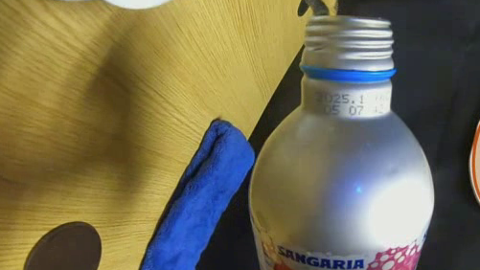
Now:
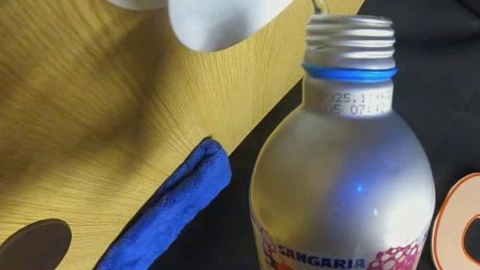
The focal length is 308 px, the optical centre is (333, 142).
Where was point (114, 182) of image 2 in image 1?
[129, 177]
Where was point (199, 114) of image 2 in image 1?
[197, 95]
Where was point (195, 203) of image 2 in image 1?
[224, 188]
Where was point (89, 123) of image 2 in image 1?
[81, 118]
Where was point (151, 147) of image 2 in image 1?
[157, 136]
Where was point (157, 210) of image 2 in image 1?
[184, 199]
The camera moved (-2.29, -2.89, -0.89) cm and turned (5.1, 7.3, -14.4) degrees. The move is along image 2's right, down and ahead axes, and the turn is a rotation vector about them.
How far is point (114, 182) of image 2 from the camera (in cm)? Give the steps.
Same point in image 1: (129, 177)
Lens distortion: too large to triangulate
Estimated depth ≈ 17.7 cm
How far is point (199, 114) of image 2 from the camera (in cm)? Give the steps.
Same point in image 1: (197, 95)
Lens distortion: too large to triangulate
Estimated depth ≈ 25.2 cm
